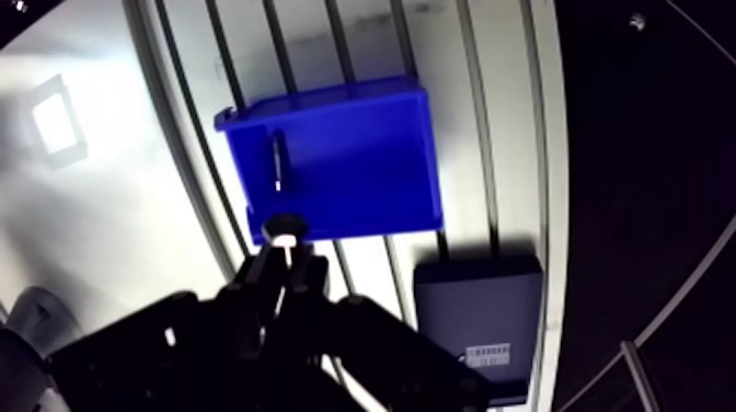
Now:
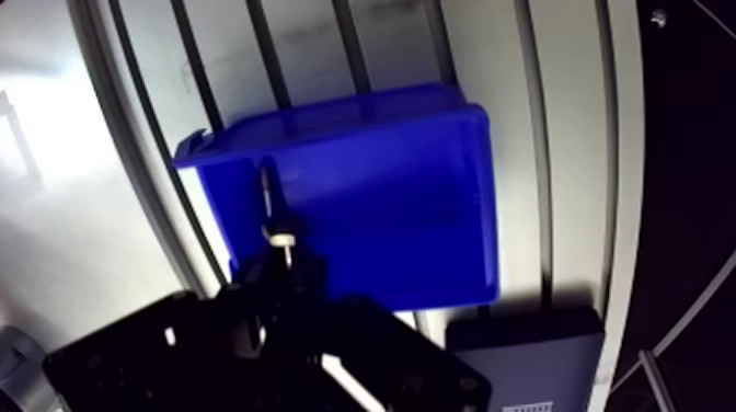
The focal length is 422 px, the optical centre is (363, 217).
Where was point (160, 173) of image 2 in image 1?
[192, 142]
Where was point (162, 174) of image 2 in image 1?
[194, 143]
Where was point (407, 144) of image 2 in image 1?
[381, 119]
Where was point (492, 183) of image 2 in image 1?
[433, 140]
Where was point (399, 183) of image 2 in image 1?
[375, 149]
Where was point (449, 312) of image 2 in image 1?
[415, 254]
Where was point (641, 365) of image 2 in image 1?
[622, 356]
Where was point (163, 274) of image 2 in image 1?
[188, 222]
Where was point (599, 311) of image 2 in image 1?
[541, 260]
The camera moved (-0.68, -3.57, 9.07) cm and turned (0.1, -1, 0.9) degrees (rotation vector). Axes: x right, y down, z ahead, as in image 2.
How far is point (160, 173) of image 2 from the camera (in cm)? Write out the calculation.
Match in image 1: (192, 142)
Lens distortion: too large to triangulate
Estimated depth ≈ 28.5 cm
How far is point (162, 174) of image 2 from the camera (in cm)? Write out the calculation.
Match in image 1: (194, 143)
Lens distortion: too large to triangulate
Estimated depth ≈ 28.4 cm
